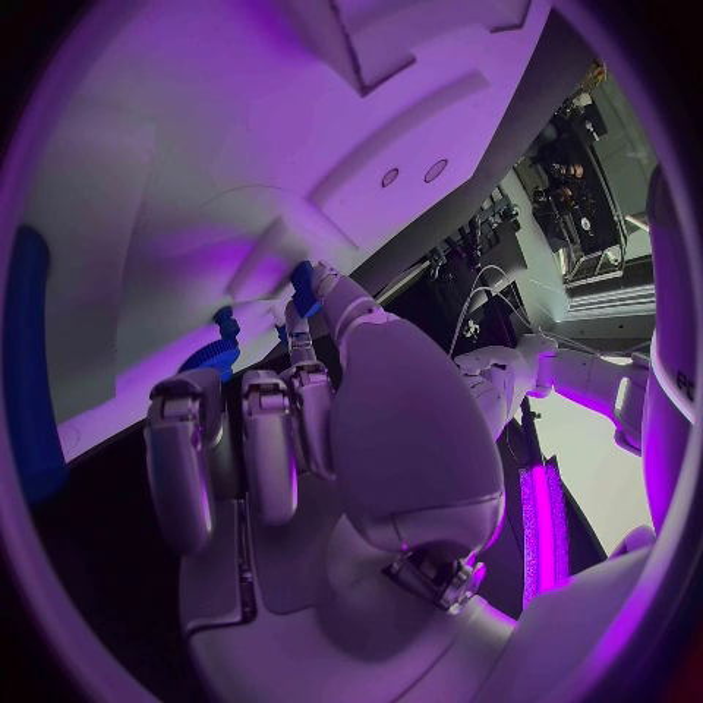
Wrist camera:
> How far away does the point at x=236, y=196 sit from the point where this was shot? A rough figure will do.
The camera is 6 cm from the point at x=236, y=196.
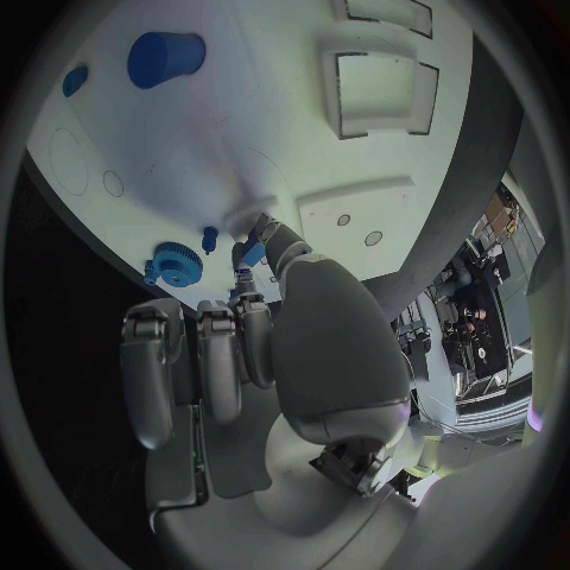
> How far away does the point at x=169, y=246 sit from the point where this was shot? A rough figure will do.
The camera is 15 cm from the point at x=169, y=246.
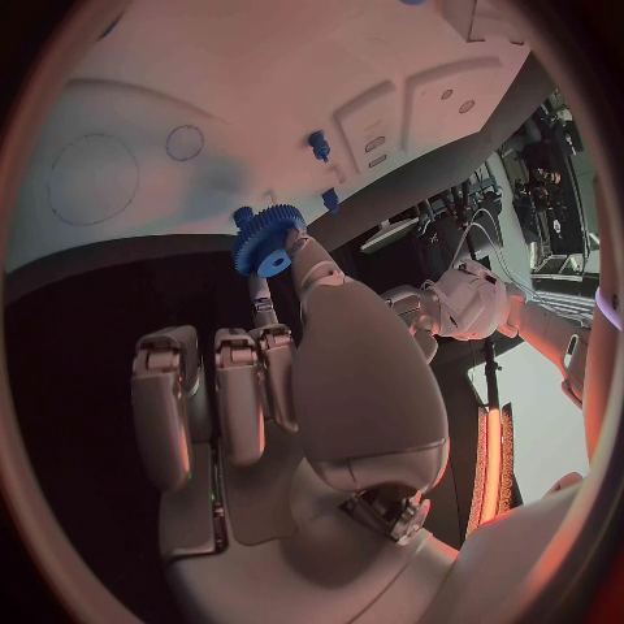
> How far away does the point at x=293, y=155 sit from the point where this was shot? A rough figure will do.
The camera is 13 cm from the point at x=293, y=155.
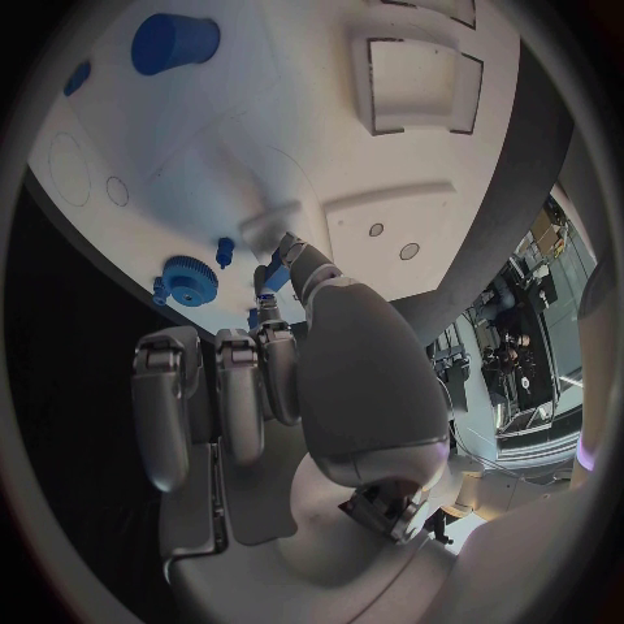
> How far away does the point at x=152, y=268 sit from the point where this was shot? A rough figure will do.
The camera is 15 cm from the point at x=152, y=268.
